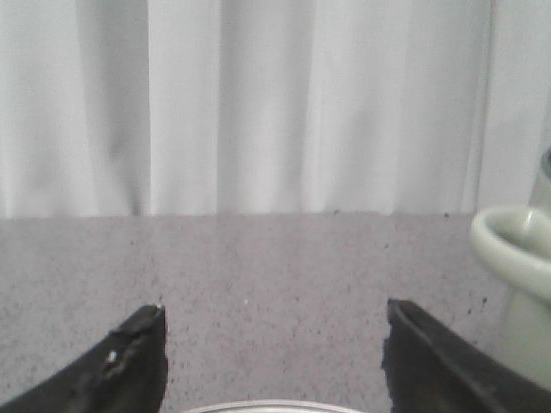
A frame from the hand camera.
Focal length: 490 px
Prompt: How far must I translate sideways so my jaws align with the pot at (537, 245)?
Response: 4.1 inches to the right

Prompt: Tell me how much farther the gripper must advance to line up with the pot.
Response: approx. 3.1 inches

